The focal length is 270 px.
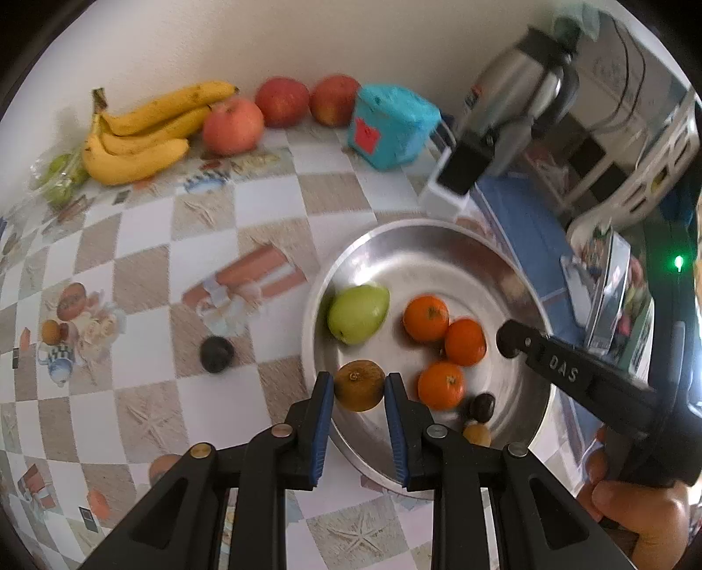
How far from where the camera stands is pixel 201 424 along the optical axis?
0.524 feet

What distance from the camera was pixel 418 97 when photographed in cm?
23.6

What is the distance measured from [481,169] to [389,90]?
0.14 metres

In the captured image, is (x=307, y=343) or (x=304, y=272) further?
(x=304, y=272)

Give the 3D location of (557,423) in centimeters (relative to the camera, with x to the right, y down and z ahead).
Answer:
(22.8, 13.0, 22.0)

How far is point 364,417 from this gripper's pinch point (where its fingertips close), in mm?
73

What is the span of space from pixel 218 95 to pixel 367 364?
0.35 metres

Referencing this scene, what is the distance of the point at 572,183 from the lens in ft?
1.30

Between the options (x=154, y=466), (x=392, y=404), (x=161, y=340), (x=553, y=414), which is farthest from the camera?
(x=553, y=414)

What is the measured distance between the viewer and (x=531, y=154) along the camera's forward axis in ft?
1.39

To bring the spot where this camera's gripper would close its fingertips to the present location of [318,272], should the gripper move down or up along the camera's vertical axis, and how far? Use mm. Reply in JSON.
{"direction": "up", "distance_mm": 65}

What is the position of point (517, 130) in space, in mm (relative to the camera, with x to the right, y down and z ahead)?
(244, -268, 285)

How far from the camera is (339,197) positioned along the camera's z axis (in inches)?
10.23

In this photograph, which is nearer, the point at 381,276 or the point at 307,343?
the point at 307,343

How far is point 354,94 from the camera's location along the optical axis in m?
0.27

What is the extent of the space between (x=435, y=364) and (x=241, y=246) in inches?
7.40

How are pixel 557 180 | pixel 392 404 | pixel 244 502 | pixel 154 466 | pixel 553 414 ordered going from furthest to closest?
1. pixel 557 180
2. pixel 553 414
3. pixel 154 466
4. pixel 392 404
5. pixel 244 502

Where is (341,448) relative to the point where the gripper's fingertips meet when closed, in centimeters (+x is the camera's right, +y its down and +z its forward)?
(-0.9, 5.1, 1.8)

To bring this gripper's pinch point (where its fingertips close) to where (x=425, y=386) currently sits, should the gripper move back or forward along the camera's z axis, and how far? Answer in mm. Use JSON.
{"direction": "forward", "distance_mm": 56}

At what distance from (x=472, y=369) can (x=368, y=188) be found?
21.4 cm

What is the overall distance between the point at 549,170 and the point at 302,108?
0.50 metres

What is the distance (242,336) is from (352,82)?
13.52 inches

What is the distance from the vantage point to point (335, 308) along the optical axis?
18.4cm

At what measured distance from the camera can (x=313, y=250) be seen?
23.0 centimetres

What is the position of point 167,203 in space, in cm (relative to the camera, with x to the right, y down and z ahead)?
(-19.5, -10.8, 21.4)

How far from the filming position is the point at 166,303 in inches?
7.23

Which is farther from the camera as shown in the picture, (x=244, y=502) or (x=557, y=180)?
(x=557, y=180)
